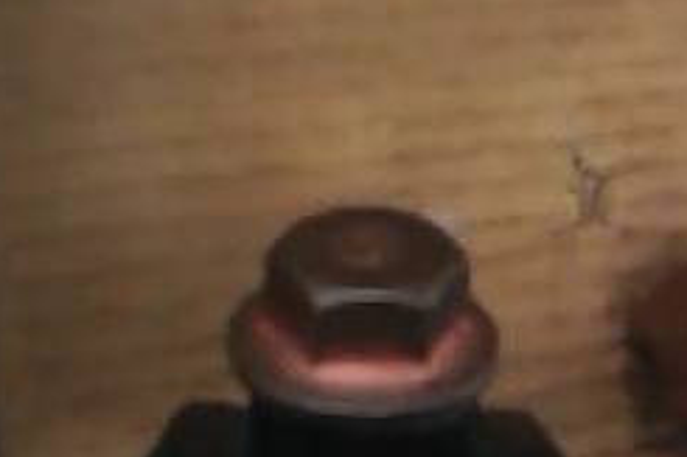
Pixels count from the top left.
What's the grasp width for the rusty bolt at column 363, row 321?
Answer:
1.9 centimetres.
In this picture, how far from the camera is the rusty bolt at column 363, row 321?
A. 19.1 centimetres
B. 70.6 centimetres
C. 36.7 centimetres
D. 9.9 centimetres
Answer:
D
